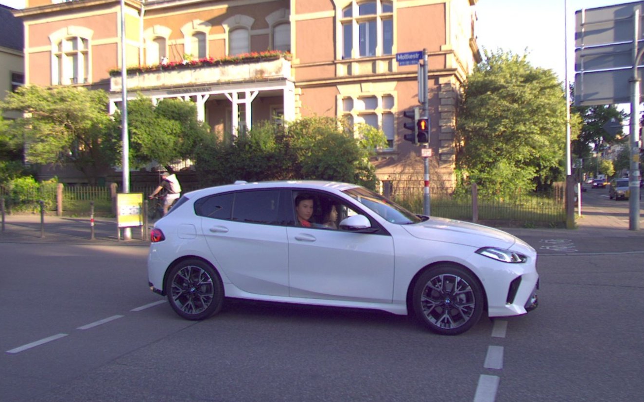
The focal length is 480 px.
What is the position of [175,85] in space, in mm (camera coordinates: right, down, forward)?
(-6976, -5447, 23983)

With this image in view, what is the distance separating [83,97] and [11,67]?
14648 mm

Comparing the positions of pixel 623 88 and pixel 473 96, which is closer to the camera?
pixel 623 88

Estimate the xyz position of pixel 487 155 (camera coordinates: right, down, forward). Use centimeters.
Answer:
(662, -178, 1882)

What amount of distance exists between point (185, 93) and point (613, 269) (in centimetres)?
2075

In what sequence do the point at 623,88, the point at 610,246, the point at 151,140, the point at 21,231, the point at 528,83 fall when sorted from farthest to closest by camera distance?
1. the point at 151,140
2. the point at 528,83
3. the point at 21,231
4. the point at 623,88
5. the point at 610,246

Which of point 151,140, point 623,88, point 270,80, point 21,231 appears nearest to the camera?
point 623,88

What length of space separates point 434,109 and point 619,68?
748cm

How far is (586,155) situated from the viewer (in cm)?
5502

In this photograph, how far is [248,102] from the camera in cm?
2252

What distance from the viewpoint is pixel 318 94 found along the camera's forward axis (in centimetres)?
2170

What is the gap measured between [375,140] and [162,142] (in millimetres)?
8325

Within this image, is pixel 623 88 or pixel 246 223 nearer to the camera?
pixel 246 223

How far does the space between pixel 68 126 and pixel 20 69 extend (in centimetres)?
1405

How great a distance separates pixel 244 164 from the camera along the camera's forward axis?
18.7m

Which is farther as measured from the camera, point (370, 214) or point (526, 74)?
point (526, 74)

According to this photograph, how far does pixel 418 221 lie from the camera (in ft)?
16.4

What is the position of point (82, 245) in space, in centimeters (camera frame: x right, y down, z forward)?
(-612, 110, 1328)

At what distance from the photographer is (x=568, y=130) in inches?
685

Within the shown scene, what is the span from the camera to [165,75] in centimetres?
2415

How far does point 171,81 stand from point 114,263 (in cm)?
1643

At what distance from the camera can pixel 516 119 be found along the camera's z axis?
17101mm

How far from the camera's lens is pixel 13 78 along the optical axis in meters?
38.2
